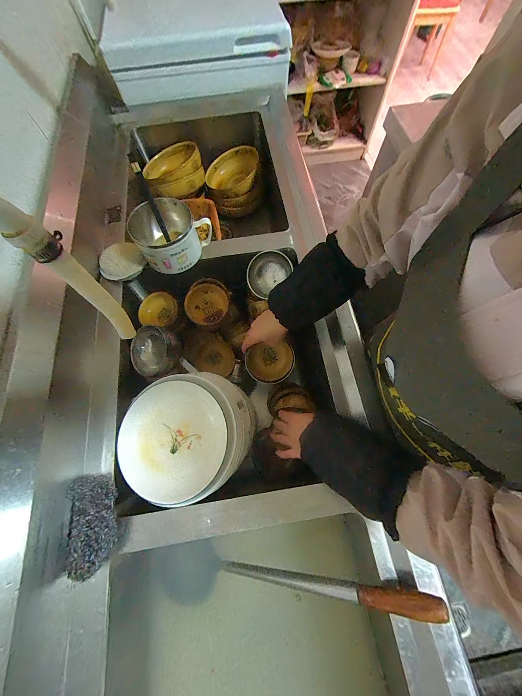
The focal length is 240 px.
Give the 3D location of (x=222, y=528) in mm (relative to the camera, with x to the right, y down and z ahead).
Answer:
(-64, 299, 402)

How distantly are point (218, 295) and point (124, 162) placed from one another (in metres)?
0.564

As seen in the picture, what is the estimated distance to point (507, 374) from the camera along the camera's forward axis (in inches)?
6.34

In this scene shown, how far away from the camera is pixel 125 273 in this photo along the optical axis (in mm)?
557

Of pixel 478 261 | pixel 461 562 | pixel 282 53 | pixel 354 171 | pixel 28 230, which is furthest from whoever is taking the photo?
pixel 354 171

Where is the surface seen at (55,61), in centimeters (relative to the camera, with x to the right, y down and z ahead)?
(-44.9, -62.7, 53.2)

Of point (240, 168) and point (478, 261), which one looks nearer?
point (478, 261)

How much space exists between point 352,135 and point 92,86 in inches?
70.50

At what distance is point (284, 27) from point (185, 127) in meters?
0.396

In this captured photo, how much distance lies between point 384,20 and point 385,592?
2.437 metres

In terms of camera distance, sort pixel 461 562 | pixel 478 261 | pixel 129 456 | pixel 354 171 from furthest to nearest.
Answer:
1. pixel 354 171
2. pixel 129 456
3. pixel 461 562
4. pixel 478 261

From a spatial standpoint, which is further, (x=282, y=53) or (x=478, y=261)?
(x=282, y=53)

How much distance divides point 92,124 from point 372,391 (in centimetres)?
105.1

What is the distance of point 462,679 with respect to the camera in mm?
326

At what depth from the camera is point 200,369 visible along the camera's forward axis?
1.962 feet

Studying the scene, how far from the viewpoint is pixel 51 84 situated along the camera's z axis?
1.931ft

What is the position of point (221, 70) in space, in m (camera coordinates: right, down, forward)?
(-0.123, -0.854, 0.749)

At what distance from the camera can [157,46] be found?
69.5cm

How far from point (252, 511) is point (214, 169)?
40.65 inches

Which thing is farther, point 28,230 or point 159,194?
point 159,194

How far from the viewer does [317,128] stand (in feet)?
5.347

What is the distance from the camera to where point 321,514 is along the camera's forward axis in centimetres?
40.4

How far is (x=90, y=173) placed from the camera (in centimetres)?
69.6
